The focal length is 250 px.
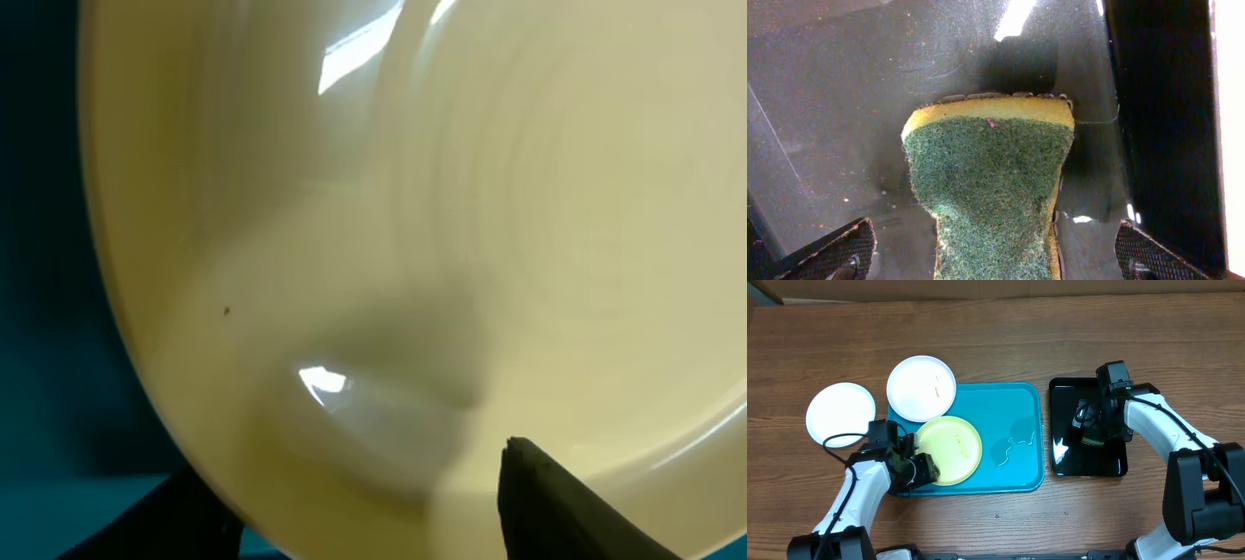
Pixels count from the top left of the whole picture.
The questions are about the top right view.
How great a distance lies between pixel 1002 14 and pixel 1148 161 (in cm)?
7.4

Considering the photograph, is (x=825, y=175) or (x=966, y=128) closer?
(x=966, y=128)

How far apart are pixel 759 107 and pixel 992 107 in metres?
0.101

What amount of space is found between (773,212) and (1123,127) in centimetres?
16.0

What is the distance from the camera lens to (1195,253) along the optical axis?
80mm

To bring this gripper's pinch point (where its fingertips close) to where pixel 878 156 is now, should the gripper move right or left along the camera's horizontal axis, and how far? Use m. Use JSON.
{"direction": "left", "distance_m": 0.050}

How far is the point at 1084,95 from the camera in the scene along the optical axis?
0.095 m

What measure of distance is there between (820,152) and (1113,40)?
0.126 metres

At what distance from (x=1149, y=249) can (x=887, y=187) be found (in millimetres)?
102

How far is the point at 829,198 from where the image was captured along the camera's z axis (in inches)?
4.54

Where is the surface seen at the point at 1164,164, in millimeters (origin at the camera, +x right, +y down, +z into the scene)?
(56, 8, 83)

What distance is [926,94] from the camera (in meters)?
0.099

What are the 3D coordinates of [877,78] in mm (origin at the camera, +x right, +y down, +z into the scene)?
(-46, -24, 99)

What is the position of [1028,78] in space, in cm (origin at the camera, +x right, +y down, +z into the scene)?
(1.3, -2.3, 9.5)

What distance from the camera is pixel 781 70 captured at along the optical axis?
0.332 feet

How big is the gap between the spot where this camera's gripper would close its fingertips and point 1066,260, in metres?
0.045

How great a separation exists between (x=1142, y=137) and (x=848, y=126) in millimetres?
115

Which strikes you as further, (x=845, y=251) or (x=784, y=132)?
(x=784, y=132)

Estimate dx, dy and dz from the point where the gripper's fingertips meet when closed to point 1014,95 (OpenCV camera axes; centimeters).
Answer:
(0.8, -5.1, 0.1)

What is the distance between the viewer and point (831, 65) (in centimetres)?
9.9

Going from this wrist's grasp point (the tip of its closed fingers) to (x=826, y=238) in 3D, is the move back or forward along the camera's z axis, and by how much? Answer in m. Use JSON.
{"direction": "back", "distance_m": 0.021}

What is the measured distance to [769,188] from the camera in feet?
0.380

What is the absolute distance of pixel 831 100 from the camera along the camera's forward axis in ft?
0.337

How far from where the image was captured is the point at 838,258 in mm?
75
